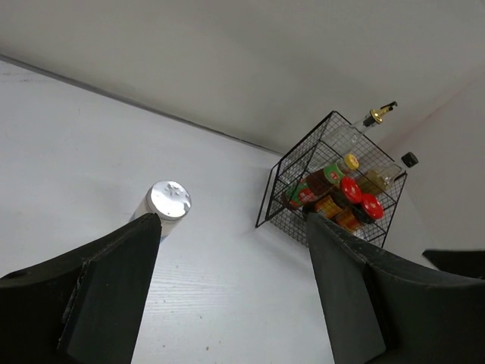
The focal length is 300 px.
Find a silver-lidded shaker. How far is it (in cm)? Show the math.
Location: (167, 200)
Endpoints: (145, 195), (181, 219)
Size in the image = √((181 - 145)² + (219 - 195)²) = 43 px
True size ≈ 5.3 cm
Distance = focal length × true size / size in the image = 300 × 5.3 / 43 = 37.0 cm
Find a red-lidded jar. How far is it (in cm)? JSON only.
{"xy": [362, 214], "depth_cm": 65.3}
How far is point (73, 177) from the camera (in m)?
0.472
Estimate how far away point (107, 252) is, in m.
0.094
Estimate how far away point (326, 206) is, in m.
0.672
